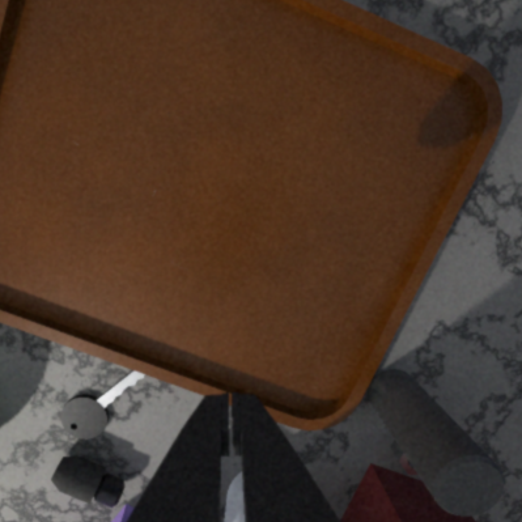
Query: what's the in-plane offset to the tray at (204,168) from the tool tip's line
Report lengths in cm.
Result: left: 1.2, up: 8.1
Query: what in-plane offset gets the end effector aligned with the key in the wrist cam view
Report lengths in cm.
Result: left: 7.5, down: 4.9
Query: Compute the distance along the gripper's forward axis from the finger tips to the plug. Report lengths in cm. Leave out the unit.
Result: 5.8
